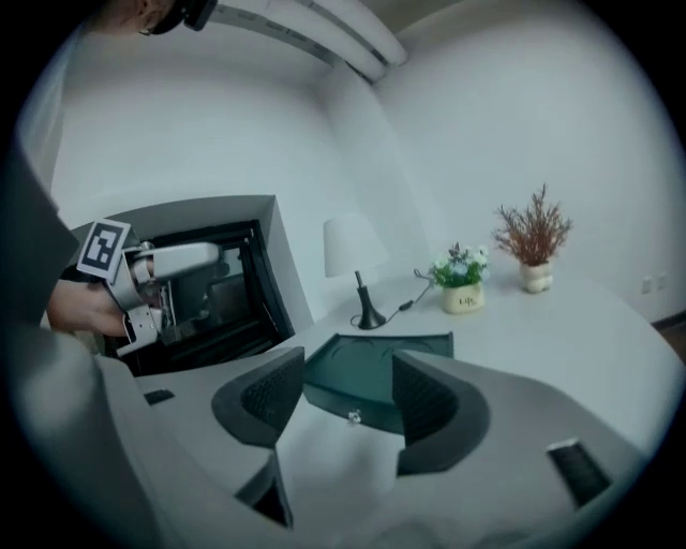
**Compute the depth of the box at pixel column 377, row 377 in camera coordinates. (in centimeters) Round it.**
about 20 cm

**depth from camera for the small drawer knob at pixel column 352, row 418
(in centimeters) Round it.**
about 17 cm

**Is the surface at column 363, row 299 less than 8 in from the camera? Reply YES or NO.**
NO

